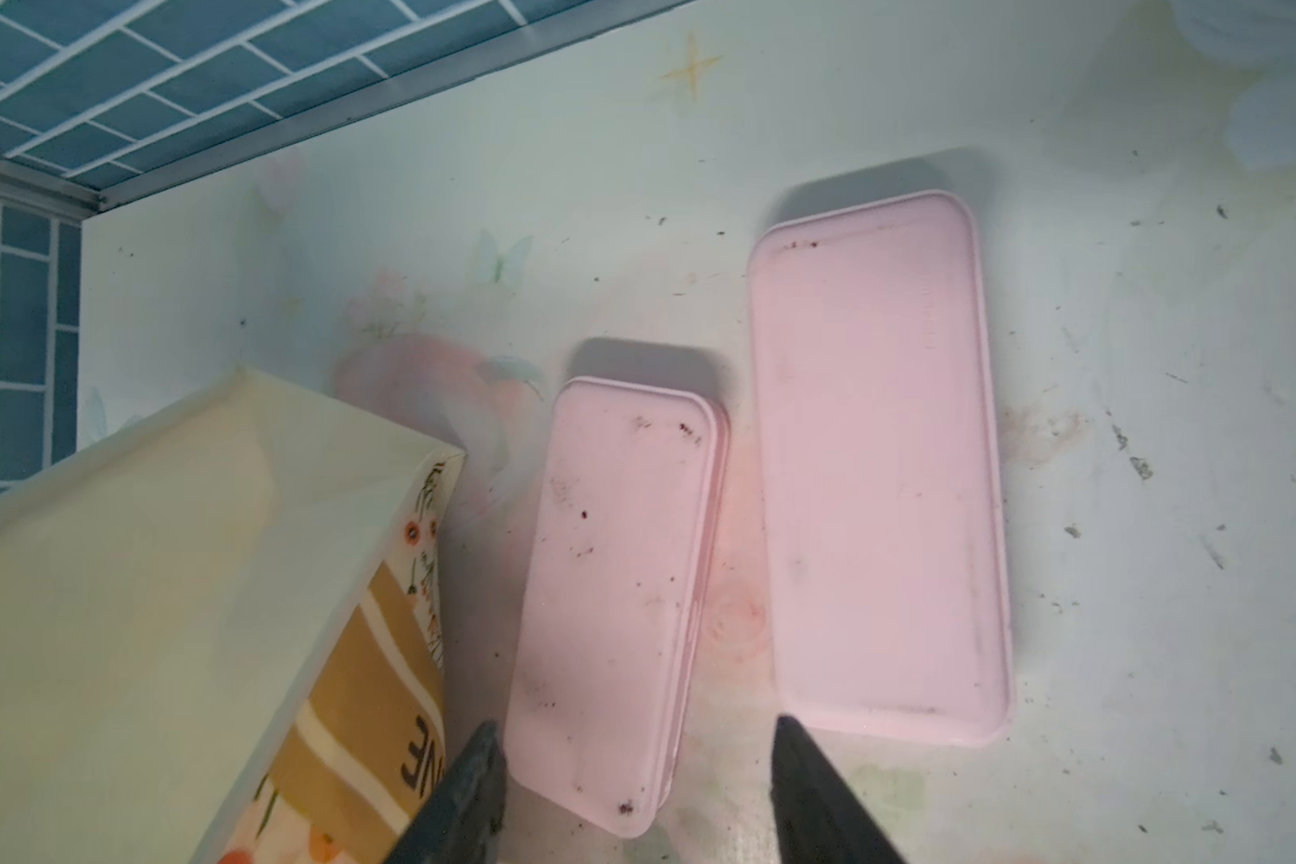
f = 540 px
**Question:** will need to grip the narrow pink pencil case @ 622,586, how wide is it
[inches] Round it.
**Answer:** Around 4 inches

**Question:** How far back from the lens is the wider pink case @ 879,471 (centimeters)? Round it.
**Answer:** Around 22 centimeters

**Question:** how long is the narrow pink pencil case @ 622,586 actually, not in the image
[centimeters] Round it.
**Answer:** Around 20 centimeters

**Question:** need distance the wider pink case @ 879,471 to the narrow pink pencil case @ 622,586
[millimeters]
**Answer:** Around 124 millimeters

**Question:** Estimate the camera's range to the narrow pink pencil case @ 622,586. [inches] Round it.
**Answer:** Around 10 inches

